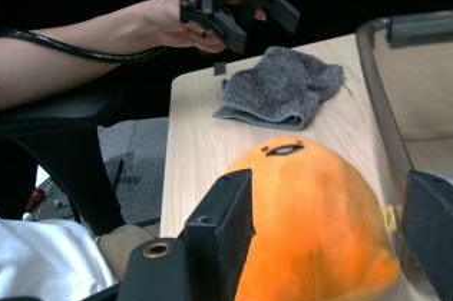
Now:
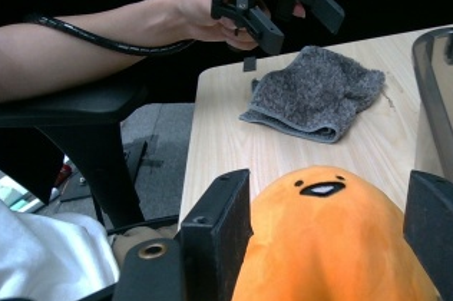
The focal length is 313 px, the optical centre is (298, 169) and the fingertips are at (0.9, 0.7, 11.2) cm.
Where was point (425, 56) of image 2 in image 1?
[367, 44]
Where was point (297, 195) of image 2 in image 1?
[263, 157]
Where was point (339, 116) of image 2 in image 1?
[303, 106]
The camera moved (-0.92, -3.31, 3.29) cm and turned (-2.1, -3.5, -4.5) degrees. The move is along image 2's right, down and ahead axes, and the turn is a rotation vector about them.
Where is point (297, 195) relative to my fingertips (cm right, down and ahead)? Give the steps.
Match in image 1: (263, 157)
Lens distortion: small
Corrected for the turn = (263, 157) rotated by (2.1, 3.5, 4.5) degrees = (284, 144)
Disparity in y = 144 - 195 = -51 px
Pixels from centre = 144 - 169 = -25 px
Depth = (focal length × move down - pixels from centre × move ahead) / disparity = (313 × (-3.31) - (-25) × 3.29) / (-51) = (-1036.03 - (-82.25)) / (-51) = -953.78 / (-51) = 18.7 cm
Right of the camera = (x - centre x) × depth / focal length = (297 - 298) × 18.7 / 313 = -0.1 cm
Down from the camera = (y - centre y) × depth / focal length = (195 - 169) × 18.7 / 313 = 1.6 cm
Offset = (right, down, depth) - fingertips = (-0.1, 1.6, 18.7) - (0.9, 0.7, 11.2) = (-1.0, 0.9, 7.5) cm
Is that point where the fingertips would close? no
